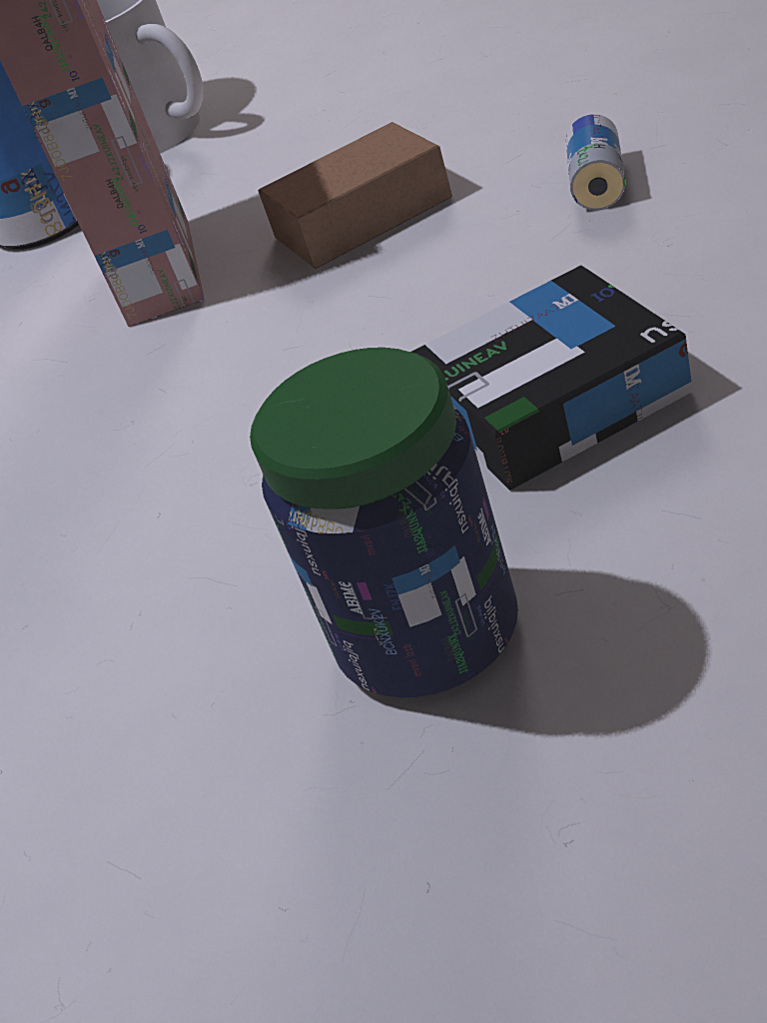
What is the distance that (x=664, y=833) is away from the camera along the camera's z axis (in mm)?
332

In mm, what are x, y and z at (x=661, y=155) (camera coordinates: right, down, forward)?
(139, -178, 609)

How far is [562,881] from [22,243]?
0.54 meters

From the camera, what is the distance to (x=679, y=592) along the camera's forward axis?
39.4cm

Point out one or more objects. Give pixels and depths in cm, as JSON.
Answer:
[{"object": "box", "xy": [356, 193], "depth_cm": 60.6}]

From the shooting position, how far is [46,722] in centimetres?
42.7

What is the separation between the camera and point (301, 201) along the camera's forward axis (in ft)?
2.00

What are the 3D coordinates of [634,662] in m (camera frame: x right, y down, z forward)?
(0.078, 0.047, 0.378)

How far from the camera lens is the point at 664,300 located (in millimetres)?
516

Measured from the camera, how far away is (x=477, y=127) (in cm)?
68.8

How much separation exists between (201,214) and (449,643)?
412mm

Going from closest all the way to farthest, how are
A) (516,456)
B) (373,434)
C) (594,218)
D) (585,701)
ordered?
(373,434), (585,701), (516,456), (594,218)

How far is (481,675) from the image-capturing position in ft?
1.28

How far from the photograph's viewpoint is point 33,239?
28.37 inches

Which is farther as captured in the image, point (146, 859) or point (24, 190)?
point (24, 190)

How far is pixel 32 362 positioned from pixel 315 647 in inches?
11.24

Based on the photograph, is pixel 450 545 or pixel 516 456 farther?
pixel 516 456

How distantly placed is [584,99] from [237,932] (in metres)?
0.51
